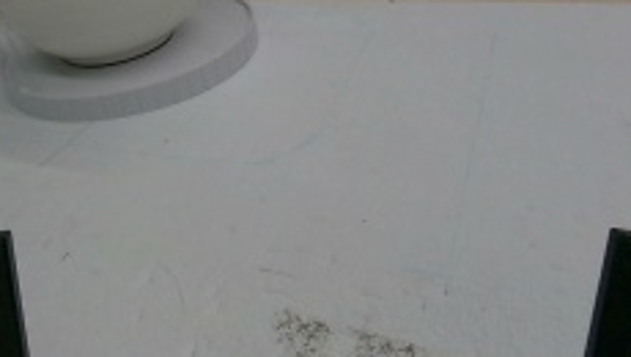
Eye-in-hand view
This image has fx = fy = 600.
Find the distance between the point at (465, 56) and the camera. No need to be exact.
About 350 mm
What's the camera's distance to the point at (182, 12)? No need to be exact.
About 348 mm
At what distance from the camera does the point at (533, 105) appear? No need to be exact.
About 301 mm
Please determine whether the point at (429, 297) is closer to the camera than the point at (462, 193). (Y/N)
Y
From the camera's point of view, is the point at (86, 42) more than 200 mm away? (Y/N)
Y
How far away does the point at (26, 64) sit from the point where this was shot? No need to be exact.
About 365 mm
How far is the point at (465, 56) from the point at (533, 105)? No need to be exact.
About 62 mm
